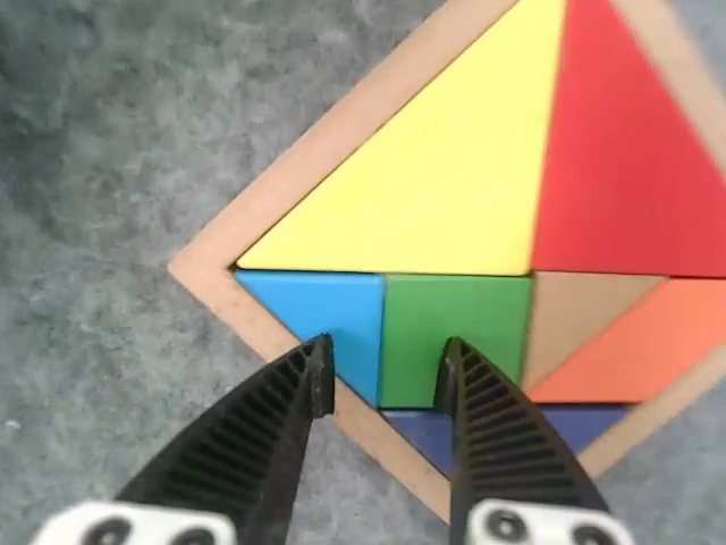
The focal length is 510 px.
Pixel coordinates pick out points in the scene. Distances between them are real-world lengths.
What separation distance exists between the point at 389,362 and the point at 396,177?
48 mm

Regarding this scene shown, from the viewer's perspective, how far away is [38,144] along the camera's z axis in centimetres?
12.1

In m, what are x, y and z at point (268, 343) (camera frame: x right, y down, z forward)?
(-0.027, 0.018, 0.129)

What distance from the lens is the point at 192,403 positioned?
0.461 feet

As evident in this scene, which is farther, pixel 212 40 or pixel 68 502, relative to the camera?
pixel 68 502

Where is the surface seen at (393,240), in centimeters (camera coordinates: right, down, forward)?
(0.5, -0.8, 12.5)

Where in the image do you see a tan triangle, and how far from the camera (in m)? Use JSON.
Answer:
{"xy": [577, 313], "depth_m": 0.134}

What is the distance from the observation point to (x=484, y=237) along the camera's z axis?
12.6 cm

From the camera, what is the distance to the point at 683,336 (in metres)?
0.139

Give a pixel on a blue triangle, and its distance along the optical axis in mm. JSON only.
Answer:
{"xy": [329, 313], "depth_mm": 129}

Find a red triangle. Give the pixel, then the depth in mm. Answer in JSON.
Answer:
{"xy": [625, 148], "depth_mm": 123}

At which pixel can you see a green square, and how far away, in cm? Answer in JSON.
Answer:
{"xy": [483, 307], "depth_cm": 13.1}

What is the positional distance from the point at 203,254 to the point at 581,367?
0.336 ft

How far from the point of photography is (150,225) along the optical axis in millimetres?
128

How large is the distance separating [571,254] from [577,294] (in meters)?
0.011

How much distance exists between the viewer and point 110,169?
0.407ft

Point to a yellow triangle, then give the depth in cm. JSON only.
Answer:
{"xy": [442, 172], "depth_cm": 12.2}

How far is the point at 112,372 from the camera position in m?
0.136

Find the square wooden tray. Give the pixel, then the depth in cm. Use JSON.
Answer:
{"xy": [285, 193], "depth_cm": 12.2}

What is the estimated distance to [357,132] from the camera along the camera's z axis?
11.9 cm

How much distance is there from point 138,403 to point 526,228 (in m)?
0.112
